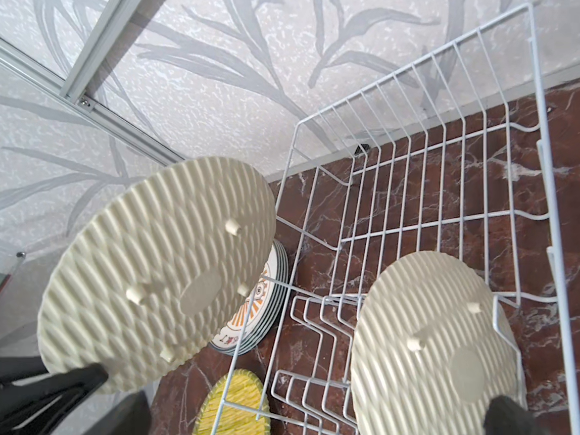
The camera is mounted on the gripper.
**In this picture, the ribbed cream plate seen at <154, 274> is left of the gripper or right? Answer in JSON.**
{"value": "left"}

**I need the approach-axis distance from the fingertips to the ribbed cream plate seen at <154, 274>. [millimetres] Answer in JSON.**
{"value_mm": 102}

